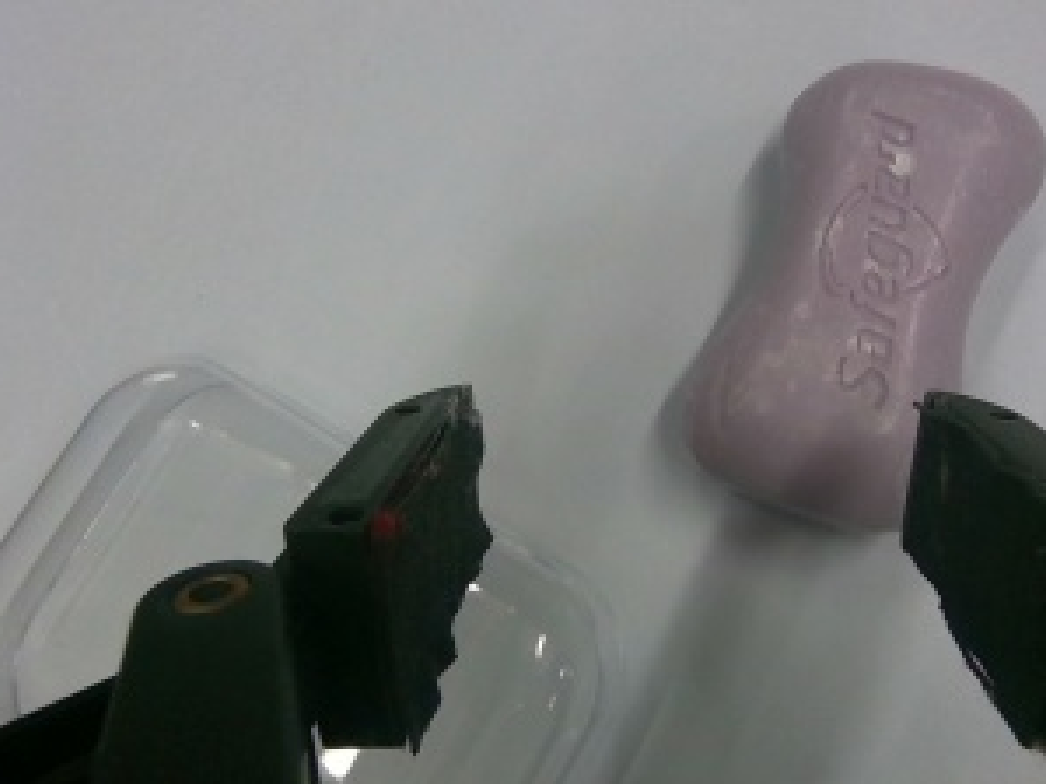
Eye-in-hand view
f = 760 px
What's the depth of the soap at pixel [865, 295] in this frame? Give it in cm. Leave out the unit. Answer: 13.2
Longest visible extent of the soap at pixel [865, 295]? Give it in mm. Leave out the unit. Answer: 88
